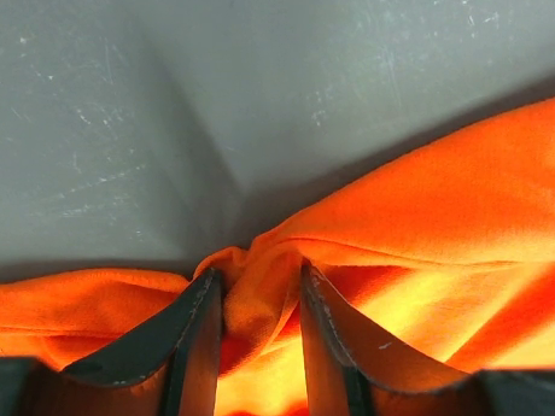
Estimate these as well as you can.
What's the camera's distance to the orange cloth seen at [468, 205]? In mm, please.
123

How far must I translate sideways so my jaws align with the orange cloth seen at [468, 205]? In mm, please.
right by 55

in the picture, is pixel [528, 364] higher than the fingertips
no

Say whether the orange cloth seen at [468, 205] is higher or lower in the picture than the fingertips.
higher

